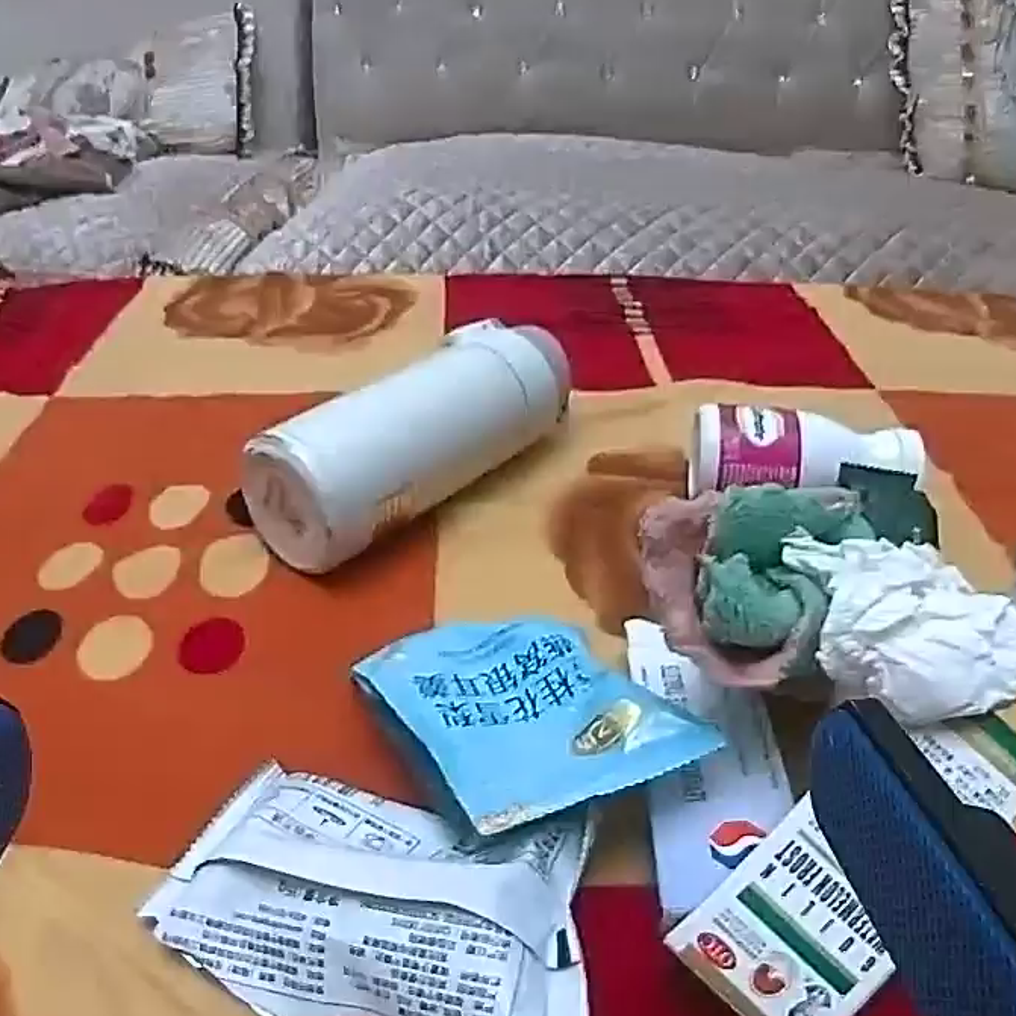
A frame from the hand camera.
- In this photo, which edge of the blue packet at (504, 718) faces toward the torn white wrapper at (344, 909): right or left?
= left
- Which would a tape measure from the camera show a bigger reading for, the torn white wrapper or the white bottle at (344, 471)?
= the white bottle
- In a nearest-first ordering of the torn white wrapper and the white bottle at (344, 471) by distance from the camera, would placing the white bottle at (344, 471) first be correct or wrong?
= wrong
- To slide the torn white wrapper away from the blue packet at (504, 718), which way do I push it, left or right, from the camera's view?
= left
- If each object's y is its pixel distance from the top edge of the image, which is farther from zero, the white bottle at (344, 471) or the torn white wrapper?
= the torn white wrapper
